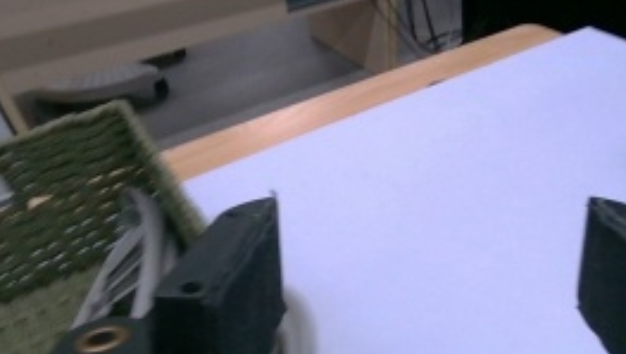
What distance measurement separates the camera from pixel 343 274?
0.38m

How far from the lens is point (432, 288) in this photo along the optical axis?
35.7cm

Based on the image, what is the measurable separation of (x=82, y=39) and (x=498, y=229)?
1.28m

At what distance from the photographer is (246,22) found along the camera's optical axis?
5.200ft

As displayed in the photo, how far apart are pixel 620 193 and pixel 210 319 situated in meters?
0.44

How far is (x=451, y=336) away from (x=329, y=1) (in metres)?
1.51

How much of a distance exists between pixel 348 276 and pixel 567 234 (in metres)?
0.17

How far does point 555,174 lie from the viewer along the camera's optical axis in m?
0.44

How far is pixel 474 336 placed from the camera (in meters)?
0.32

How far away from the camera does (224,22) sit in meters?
1.55

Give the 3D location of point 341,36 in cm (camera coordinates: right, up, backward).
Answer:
(12.1, 55.9, -209.5)

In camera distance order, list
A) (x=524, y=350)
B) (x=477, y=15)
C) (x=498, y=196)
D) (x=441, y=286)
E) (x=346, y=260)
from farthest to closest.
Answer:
(x=477, y=15) > (x=498, y=196) > (x=346, y=260) > (x=441, y=286) > (x=524, y=350)

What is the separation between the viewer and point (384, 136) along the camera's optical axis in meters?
0.52

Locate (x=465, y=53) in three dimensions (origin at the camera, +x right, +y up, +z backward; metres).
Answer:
(0.209, 0.170, -0.696)

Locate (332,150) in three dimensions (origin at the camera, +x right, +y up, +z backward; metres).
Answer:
(0.020, 0.025, -0.513)

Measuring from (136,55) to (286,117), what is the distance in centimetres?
100.6

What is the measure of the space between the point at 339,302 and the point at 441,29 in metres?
1.89

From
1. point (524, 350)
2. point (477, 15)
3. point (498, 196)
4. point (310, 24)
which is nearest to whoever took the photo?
point (524, 350)

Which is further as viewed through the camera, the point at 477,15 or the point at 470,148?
the point at 477,15

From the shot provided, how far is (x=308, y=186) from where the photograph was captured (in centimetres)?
47.0

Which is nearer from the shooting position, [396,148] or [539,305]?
[539,305]

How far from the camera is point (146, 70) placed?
6.347ft

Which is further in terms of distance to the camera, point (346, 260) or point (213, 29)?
point (213, 29)
